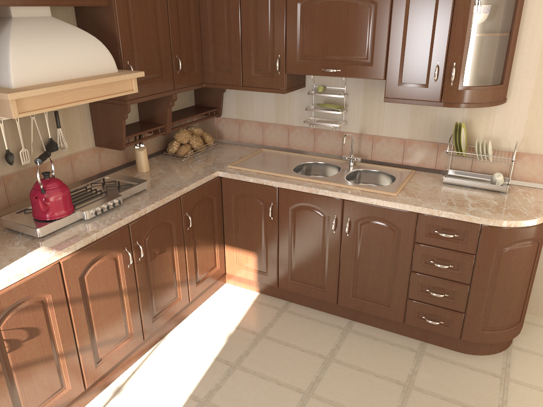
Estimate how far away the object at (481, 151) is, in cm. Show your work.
Edges: (481, 140), (482, 160)
True span ~ 11.4 cm
Span in the image = sqrt((482 - 481)**2 + (160 - 140)**2) = 20 px
Focal length ~ 470 px
Depth = focal length * true span / span in the image = 470 * 11.4 / 20 = 267.9 cm
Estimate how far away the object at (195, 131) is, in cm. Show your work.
Edges: (186, 127), (203, 132)
True span ~ 12.5 cm
Span in the image = sqrt((203 - 186)**2 + (132 - 127)**2) = 18 px
Depth = focal length * true span / span in the image = 470 * 12.5 / 18 = 326.4 cm
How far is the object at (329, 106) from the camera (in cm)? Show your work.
Edges: (317, 104), (344, 107)
True span ~ 17.2 cm
Span in the image = sqrt((344 - 317)**2 + (107 - 104)**2) = 27 px
Depth = focal length * true span / span in the image = 470 * 17.2 / 27 = 299.4 cm
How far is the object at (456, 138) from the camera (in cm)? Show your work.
Edges: (457, 122), (456, 152)
True span ~ 17.1 cm
Span in the image = sqrt((457 - 456)**2 + (152 - 122)**2) = 30 px
Depth = focal length * true span / span in the image = 470 * 17.1 / 30 = 267.9 cm
